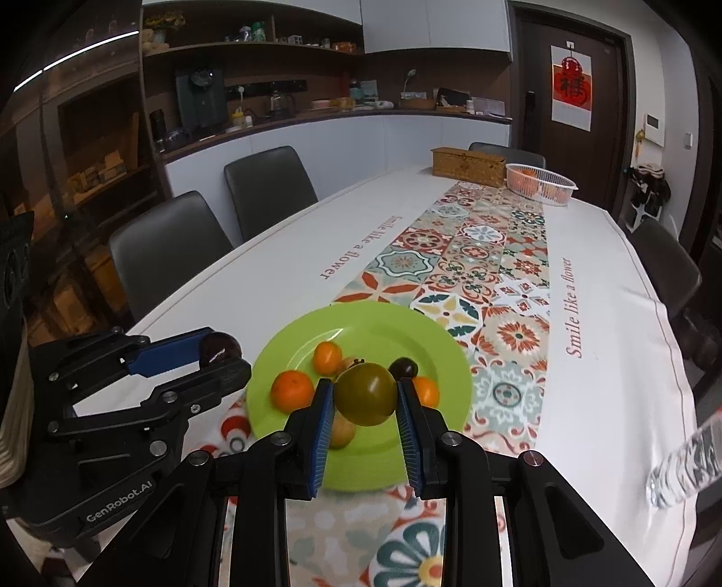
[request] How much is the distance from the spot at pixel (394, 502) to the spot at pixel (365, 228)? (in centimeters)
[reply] 49.0 centimeters
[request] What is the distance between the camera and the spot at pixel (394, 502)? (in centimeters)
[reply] 18.1 centimeters
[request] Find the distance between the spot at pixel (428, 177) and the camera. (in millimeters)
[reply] 861 millimeters
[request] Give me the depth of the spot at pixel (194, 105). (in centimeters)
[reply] 86.0 centimeters
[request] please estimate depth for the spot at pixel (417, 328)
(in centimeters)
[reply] 30.2 centimeters
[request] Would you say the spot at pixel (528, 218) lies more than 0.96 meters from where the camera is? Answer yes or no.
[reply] No
